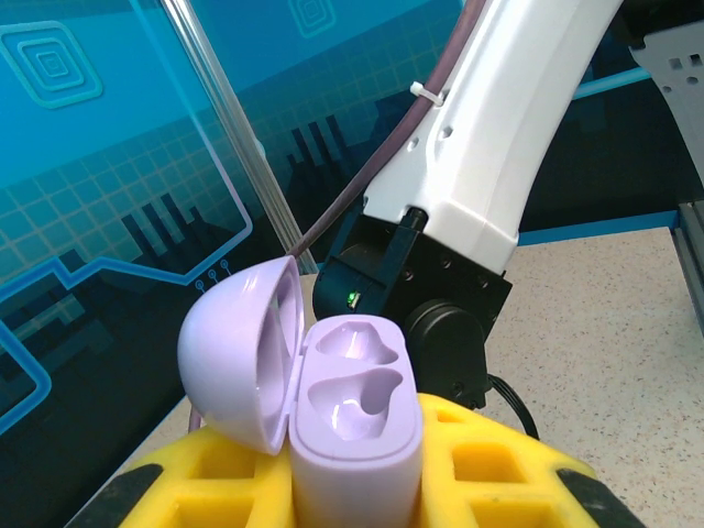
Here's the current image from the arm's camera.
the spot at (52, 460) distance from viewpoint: 57.1 centimeters.
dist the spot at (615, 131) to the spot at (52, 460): 92.1 centimeters.
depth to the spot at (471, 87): 17.1 centimeters.
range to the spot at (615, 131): 62.9 centimeters.
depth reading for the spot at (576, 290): 56.1 centimeters.
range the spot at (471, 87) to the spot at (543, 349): 40.7 centimeters.
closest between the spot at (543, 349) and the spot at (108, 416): The spot at (543, 349).
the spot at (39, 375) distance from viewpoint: 57.0 centimeters.
